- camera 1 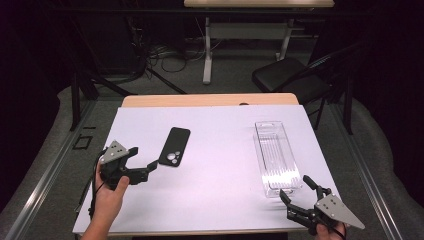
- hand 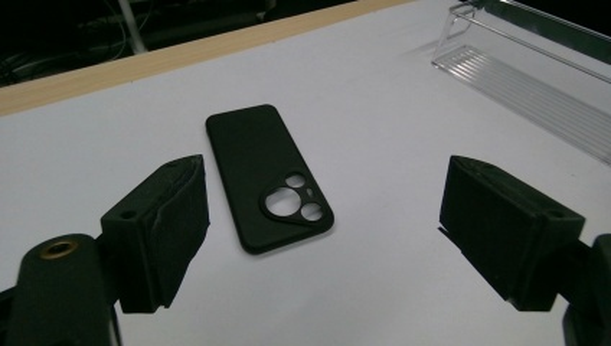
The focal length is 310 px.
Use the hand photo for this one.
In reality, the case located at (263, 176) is 0.075 m wide.
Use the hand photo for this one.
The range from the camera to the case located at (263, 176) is 0.276 m.
